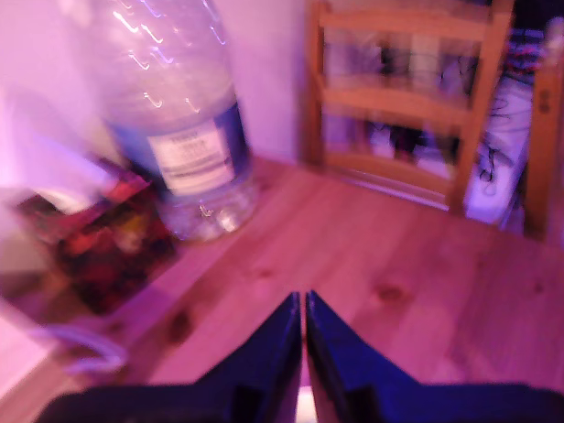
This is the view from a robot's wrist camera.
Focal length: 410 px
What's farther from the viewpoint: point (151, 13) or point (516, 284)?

Comparing how far point (151, 13) and point (516, 284) are from the camera, the farther is point (516, 284).

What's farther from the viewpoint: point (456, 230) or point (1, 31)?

Comparing how far point (456, 230) and point (1, 31) are from the camera, the farther is point (456, 230).

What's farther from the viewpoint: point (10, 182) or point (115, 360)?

Comparing how far point (10, 182) and point (115, 360) are from the camera, the farther is point (115, 360).

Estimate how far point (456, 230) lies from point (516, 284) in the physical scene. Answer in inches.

The actual distance between point (516, 284) and point (456, 230) is close to 3.5 inches.

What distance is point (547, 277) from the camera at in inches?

Point (547, 277) appears at a camera distance of 17.2 inches.

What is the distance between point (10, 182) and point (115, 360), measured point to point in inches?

The 3D distance between point (10, 182) and point (115, 360) comes to 7.7 inches.

